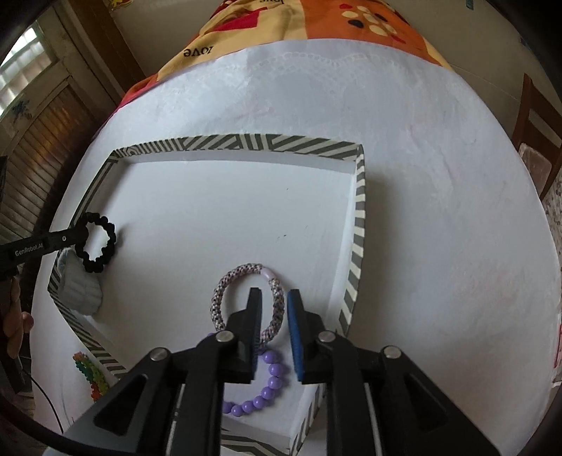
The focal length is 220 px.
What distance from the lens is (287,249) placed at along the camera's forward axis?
16.2cm

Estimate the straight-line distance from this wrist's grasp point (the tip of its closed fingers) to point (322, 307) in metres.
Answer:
0.04

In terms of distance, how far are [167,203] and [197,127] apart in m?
0.10

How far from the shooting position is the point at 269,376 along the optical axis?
0.13 meters

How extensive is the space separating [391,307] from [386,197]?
92mm

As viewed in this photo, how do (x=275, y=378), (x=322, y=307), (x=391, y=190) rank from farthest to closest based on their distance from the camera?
(x=391, y=190) > (x=322, y=307) > (x=275, y=378)

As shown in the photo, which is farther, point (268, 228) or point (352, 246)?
point (268, 228)

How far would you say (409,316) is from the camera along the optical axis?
124 millimetres

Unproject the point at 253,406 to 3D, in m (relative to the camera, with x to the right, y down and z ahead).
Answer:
(-0.012, 0.114, 0.114)

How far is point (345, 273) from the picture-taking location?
0.442 ft

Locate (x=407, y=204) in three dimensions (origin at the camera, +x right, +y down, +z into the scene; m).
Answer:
(0.118, -0.030, 0.158)

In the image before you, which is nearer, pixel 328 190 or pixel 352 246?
pixel 352 246

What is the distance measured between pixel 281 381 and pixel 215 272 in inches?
3.78

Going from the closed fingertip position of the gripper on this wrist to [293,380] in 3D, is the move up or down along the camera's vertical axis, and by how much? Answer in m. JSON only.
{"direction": "down", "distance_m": 0.059}

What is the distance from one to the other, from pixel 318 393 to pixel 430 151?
248 millimetres

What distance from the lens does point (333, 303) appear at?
137 mm

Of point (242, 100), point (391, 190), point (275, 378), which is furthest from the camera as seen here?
point (242, 100)

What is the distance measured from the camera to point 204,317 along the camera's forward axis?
0.498ft

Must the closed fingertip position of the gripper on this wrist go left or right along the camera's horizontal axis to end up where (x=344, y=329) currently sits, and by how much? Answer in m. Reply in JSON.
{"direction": "right", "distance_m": 0.037}

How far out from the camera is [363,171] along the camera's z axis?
137mm

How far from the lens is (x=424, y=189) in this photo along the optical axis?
16.0cm

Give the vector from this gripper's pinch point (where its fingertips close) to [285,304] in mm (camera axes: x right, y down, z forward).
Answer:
(9, 9, 15)

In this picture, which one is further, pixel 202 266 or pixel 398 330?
pixel 202 266

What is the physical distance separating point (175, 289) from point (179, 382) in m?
0.11

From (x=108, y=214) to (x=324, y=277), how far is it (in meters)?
0.28

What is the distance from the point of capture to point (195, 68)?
24.2 cm

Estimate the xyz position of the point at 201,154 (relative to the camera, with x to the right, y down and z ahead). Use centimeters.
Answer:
(-7.6, -9.3, 21.3)
